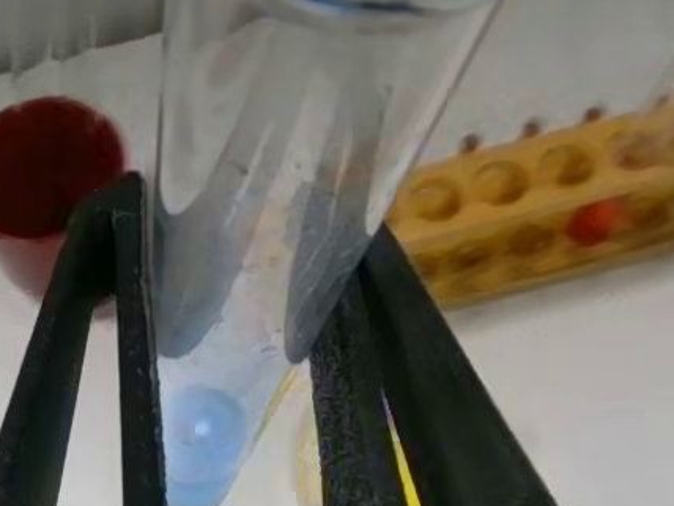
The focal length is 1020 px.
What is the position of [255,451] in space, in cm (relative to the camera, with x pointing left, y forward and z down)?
(4.1, 49.9, 9.7)

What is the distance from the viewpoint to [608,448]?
504mm

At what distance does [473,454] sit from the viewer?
0.298ft

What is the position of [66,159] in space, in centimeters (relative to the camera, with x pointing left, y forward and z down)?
(13.7, 50.1, -4.7)

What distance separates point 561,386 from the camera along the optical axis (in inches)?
20.41

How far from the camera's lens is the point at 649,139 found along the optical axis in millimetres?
480

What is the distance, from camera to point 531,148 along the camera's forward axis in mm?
478

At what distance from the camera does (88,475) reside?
483 millimetres

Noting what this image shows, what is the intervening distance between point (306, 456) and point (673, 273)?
0.21 metres

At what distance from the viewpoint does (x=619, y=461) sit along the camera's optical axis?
0.50m

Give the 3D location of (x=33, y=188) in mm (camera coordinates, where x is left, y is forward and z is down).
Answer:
(156, 506, -33)

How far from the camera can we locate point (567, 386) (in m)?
0.52

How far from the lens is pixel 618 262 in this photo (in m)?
0.54
